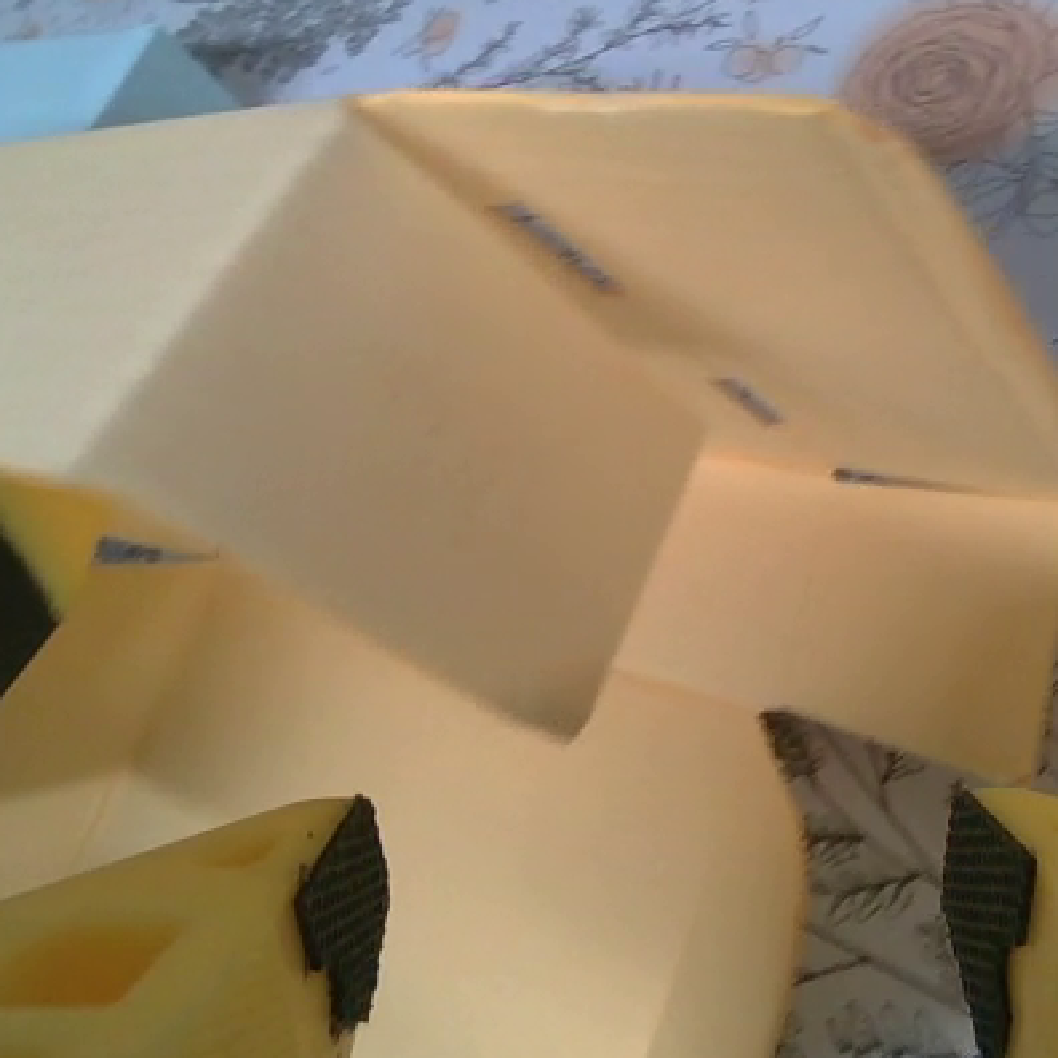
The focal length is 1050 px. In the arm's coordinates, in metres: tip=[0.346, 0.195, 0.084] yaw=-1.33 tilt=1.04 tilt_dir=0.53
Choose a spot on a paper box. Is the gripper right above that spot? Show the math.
Paper box: at (514, 386)
Going straight down, the gripper lands at: (879, 918)
Gap right in the image ≈ -0.006 m
Gap up in the image ≈ 0.041 m
Image right, in the arm's axes = (cos(yaw), sin(yaw)) = (cos(-1.33), sin(-1.33)) = (0.238, -0.971)
Image up, in the arm's axes = (-sin(yaw), cos(yaw)) = (0.971, 0.238)
Move = gap right * image right + gap up * image up = -0.006 * (0.238, -0.971) + 0.041 * (0.971, 0.238) = (0.038, 0.016) m
New position = tip + move = (0.346, 0.195) + (0.038, 0.016) = (0.384, 0.211) m
Distance to move = sqrt(0.038^2 + 0.016^2) = 0.041 m
Lined up (within 0.02 m)? 0.041 >= 0.02, so no
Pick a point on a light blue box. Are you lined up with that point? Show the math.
Light blue box: at (9, 92)
Going straight down, the gripper lands at: (879, 918)
Gap right in the image ≈ -0.217 m
Gap up in the image ≈ 0.229 m
Image right, in the arm's axes = (cos(yaw), sin(yaw)) = (cos(-1.33), sin(-1.33)) = (0.238, -0.971)
Image up, in the arm's axes = (-sin(yaw), cos(yaw)) = (0.971, 0.238)
Move = gap right * image right + gap up * image up = -0.217 * (0.238, -0.971) + 0.229 * (0.971, 0.238) = (0.171, 0.265) m
New position = tip + move = (0.346, 0.195) + (0.171, 0.265) = (0.517, 0.460) m
Distance to move = sqrt(0.171^2 + 0.265^2) = 0.315 m
Lined up (within 0.02 m)? 0.315 >= 0.02, so no
